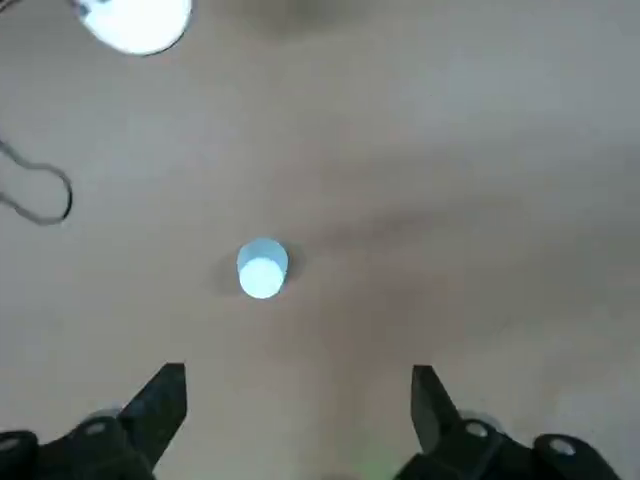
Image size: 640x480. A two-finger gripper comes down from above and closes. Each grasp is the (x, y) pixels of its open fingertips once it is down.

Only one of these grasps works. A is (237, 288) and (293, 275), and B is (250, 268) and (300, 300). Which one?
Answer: A

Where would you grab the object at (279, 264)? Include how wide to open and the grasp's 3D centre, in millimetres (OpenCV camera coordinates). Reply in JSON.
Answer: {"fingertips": [[233, 268], [292, 269]], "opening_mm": 80, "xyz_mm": [-81, 33, 539]}

